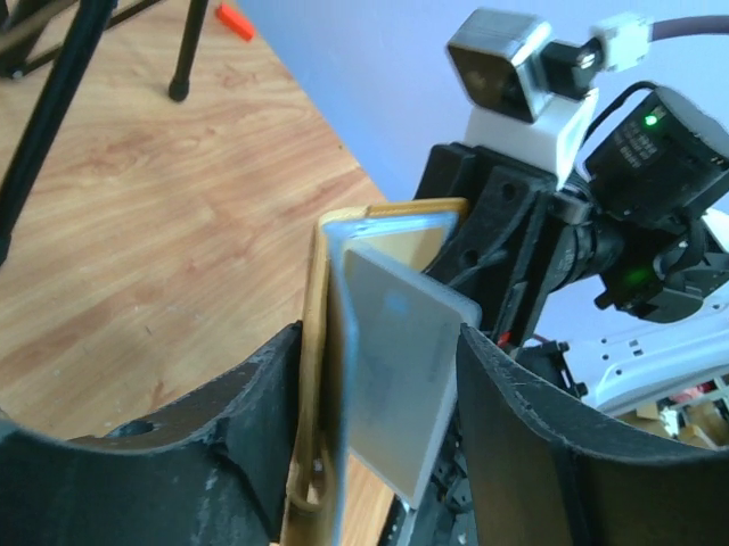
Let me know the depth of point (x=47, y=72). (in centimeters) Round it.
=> 38
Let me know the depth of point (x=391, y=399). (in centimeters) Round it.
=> 16
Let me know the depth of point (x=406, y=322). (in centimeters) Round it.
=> 15
